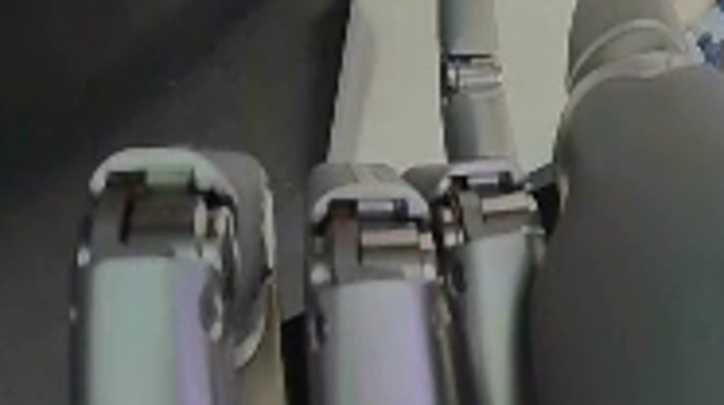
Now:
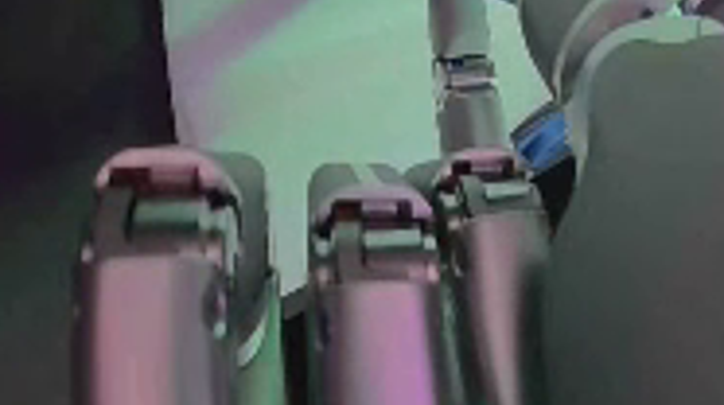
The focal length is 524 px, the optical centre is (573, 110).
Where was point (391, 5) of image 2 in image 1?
out of view
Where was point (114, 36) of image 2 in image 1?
out of view
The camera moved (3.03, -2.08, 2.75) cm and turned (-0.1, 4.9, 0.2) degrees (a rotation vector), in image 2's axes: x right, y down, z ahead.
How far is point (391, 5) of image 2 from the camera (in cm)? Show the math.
Match in image 1: out of view, so can't triangulate
Depth ≈ 17.0 cm
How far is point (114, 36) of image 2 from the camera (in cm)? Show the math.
Match in image 1: out of view, so can't triangulate
Depth ≈ 10.2 cm
